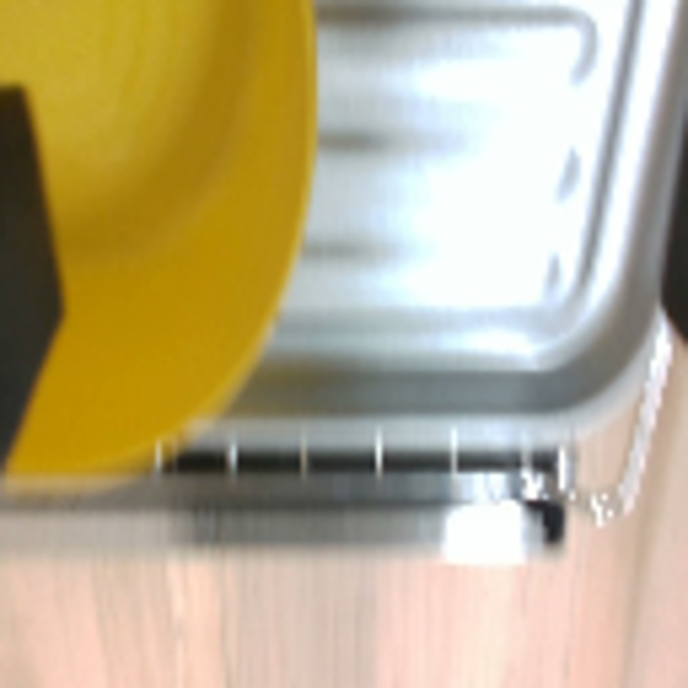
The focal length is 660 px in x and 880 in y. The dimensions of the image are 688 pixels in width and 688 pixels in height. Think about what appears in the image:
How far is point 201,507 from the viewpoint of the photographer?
299 mm

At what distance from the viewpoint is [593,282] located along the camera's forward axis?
270 millimetres

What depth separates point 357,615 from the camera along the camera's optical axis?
1.072ft

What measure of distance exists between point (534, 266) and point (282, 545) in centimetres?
14.5

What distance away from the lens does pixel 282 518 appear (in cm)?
30.0

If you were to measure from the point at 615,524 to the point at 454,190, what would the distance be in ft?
0.473

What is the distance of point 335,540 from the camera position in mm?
302

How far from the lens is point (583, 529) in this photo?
31.0 cm

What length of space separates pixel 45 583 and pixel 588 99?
0.287 m

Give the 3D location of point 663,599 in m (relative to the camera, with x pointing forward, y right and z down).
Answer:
(0.323, 0.154, 0.093)

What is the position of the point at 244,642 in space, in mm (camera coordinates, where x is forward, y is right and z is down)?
(332, -50, 112)

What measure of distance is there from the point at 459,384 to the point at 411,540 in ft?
0.198

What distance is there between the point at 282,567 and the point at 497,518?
102 millimetres

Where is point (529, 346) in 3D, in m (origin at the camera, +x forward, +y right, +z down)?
(0.278, 0.077, 0.001)

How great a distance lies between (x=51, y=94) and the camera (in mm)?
242

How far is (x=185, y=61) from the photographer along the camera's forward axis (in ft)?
0.777

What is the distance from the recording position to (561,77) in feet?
0.796

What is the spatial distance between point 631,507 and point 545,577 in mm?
47
